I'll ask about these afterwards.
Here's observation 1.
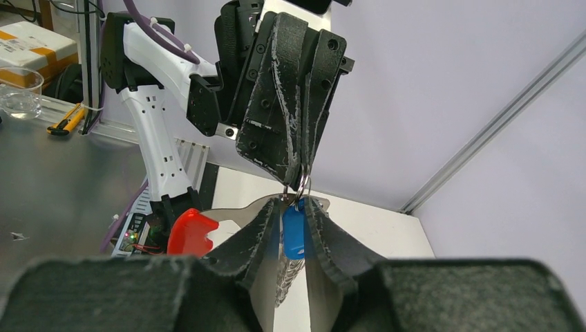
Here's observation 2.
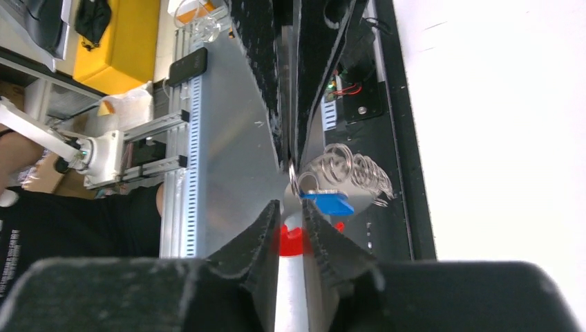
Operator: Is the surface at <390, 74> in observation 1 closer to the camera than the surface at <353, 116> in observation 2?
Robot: No
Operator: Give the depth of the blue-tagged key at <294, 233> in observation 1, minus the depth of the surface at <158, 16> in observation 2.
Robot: -2184 mm
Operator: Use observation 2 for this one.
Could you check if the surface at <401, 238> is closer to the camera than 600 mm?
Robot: Yes
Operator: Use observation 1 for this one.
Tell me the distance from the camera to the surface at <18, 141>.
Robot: 629 mm
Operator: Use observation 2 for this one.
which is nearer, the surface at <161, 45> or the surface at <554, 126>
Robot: The surface at <554, 126>
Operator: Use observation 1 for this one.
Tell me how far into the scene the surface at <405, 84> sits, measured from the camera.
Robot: 737 mm
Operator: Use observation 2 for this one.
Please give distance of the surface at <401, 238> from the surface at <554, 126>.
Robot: 258 mm
